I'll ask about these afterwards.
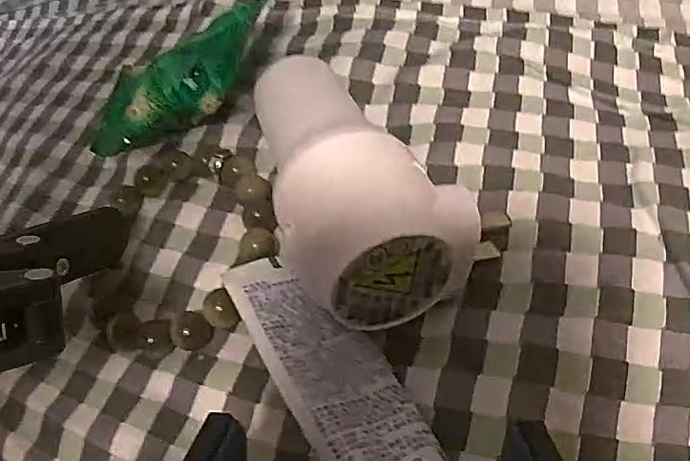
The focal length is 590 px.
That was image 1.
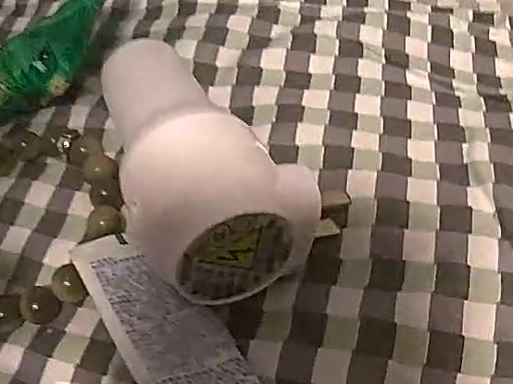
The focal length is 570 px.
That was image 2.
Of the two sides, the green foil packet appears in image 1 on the left.
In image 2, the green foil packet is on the left.
